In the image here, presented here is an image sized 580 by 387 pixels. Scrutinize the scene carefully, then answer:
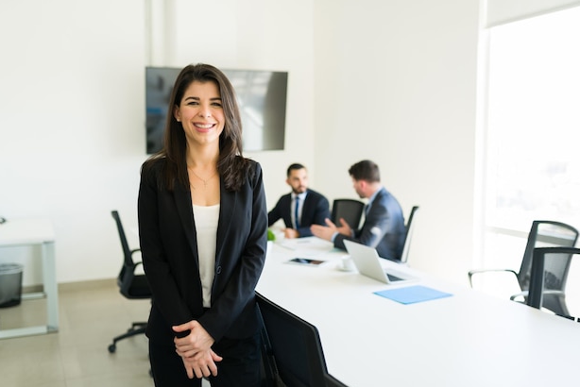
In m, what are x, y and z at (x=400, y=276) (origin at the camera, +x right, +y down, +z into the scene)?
(0.62, 0.46, 3.35)

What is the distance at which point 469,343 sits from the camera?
89.3 inches

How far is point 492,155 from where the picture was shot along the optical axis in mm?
5045

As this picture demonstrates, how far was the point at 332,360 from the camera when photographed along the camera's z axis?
211 centimetres

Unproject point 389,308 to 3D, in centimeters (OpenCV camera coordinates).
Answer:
(46, 53, 276)

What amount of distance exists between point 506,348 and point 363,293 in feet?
3.10

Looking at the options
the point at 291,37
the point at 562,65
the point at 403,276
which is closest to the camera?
the point at 403,276

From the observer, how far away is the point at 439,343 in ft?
7.45

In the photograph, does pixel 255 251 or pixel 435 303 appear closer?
pixel 255 251

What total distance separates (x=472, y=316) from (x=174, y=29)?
488 centimetres

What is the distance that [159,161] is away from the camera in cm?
202

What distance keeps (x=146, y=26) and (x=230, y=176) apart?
4.98 m

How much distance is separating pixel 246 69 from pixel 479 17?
2870mm

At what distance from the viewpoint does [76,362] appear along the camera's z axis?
428 cm

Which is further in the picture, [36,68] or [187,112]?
[36,68]

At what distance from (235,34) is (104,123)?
1.76 metres

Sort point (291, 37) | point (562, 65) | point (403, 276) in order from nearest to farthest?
1. point (403, 276)
2. point (562, 65)
3. point (291, 37)

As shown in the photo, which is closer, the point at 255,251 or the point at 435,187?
the point at 255,251

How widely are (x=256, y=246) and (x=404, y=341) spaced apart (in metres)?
0.73

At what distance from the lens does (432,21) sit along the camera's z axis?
5410 mm

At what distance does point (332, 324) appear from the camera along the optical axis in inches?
99.6

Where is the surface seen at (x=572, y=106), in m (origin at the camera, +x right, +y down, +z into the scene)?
(2.08, -0.64, 4.40)

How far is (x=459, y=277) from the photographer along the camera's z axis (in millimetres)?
5253
